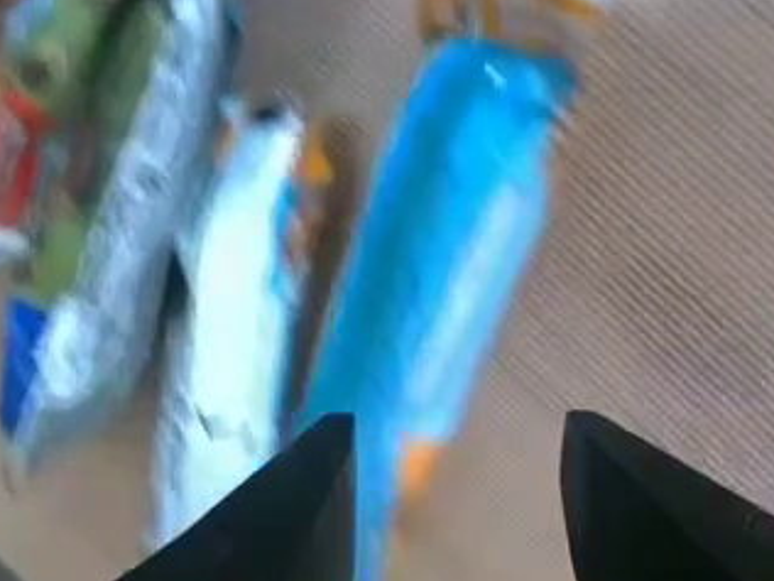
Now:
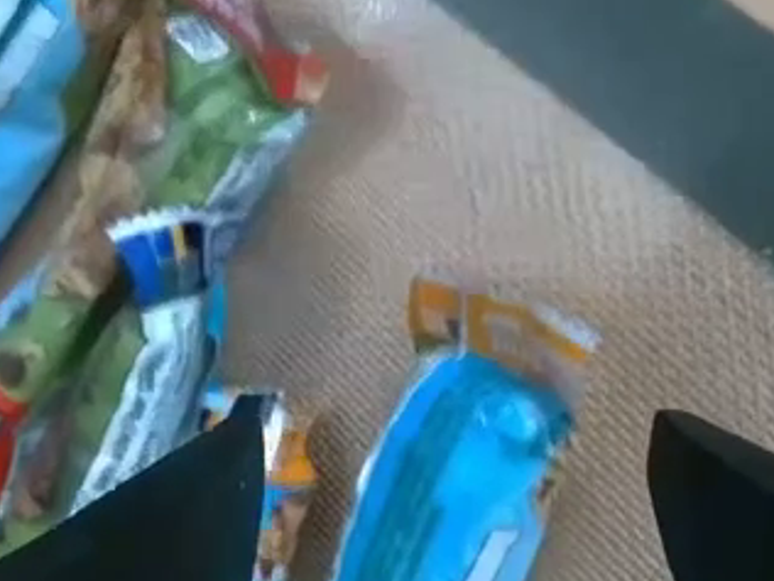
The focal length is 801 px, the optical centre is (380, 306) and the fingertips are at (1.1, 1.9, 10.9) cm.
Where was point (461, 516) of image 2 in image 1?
[472, 180]
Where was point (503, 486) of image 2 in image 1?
[512, 148]
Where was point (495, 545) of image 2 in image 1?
[505, 201]
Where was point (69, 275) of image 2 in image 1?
out of view
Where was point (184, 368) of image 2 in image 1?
[211, 59]
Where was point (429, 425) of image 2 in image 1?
[444, 99]
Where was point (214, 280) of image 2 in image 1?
out of view
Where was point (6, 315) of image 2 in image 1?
[20, 24]
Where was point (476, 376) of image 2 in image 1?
[484, 55]
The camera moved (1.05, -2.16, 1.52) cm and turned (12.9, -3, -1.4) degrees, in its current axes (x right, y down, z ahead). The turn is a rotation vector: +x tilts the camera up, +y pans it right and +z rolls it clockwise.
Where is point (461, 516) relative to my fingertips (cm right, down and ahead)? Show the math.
Same point in image 1: (472, 180)
Lens distortion: small
Without the rotation = (472, 180) rotated by (-12.9, 3, 1.4) degrees = (515, 364)
Disparity in y = 364 - 516 = -152 px
Pixels from centre = 364 - 306 = 58 px
Depth = (focal length × move down - pixels from centre × move ahead) / disparity = (801 × (-2.16) - 58 × 1.52) / (-152) = (-1730.16 - 88.16) / (-152) = -1818.32 / (-152) = 12.0 cm
Right of the camera = (x - centre x) × depth / focal length = (461 - 380) × 12.0 / 801 = 1.2 cm
Down from the camera = (y - centre y) × depth / focal length = (516 - 306) × 12.0 / 801 = 3.1 cm
From the fingertips = (right, down, depth) - fingertips = (1.2, 3.1, 12.0) - (1.1, 1.9, 10.9) = (0.1, 1.2, 1.1) cm
Would the fingertips close on that exact spot? maybe
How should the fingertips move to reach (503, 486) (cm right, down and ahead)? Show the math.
Same point in image 1: (512, 148)
Lens distortion: small
Without the rotation = (512, 148) rotated by (-12.9, 3, 1.4) degrees = (554, 333)
Disparity in y = 333 - 486 = -153 px
Pixels from centre = 333 - 306 = 27 px
Depth = (focal length × move down - pixels from centre × move ahead) / disparity = (801 × (-2.16) - 27 × 1.52) / (-153) = (-1730.16 - 41.04) / (-153) = -1771.2 / (-153) = 11.6 cm
Right of the camera = (x - centre x) × depth / focal length = (503 - 380) × 11.6 / 801 = 1.8 cm
Down from the camera = (y - centre y) × depth / focal length = (486 - 306) × 11.6 / 801 = 2.6 cm
From the fingertips = (right, down, depth) - fingertips = (1.8, 2.6, 11.6) - (1.1, 1.9, 10.9) = (0.7, 0.7, 0.7) cm
Would the fingertips close on that exact spot? yes
